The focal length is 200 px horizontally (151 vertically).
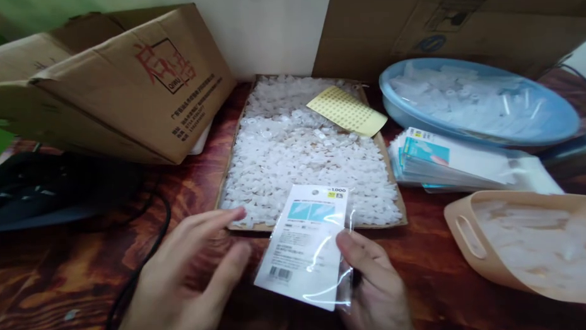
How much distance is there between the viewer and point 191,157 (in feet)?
1.223

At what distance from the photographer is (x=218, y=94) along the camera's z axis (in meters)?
0.371

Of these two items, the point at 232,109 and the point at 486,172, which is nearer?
the point at 486,172

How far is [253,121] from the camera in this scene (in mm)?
396

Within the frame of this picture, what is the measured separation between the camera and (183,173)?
1.148 feet

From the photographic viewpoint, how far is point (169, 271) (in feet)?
0.517

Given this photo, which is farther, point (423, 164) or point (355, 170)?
point (355, 170)

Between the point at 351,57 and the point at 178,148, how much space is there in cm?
56.2

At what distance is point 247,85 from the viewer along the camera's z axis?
1.580ft

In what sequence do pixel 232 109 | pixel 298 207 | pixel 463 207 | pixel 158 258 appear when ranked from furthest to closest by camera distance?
1. pixel 232 109
2. pixel 463 207
3. pixel 298 207
4. pixel 158 258

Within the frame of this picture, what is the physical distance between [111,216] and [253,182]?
217 millimetres

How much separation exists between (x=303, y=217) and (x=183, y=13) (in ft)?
1.372

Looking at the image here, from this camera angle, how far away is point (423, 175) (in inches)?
12.38

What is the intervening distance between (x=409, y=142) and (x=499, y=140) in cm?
12.8

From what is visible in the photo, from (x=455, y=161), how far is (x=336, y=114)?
0.221 metres

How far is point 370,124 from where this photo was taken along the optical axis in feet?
1.319

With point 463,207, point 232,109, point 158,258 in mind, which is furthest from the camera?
point 232,109

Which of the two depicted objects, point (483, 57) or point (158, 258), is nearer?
point (158, 258)

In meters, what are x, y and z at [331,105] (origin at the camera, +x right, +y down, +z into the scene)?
(0.081, -0.168, 0.395)

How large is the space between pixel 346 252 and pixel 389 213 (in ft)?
0.476

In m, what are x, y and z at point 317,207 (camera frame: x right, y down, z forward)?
(0.029, 0.066, 0.253)

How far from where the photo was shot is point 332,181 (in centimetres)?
34.0

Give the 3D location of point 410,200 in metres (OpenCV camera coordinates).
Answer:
(0.197, 0.075, 0.355)
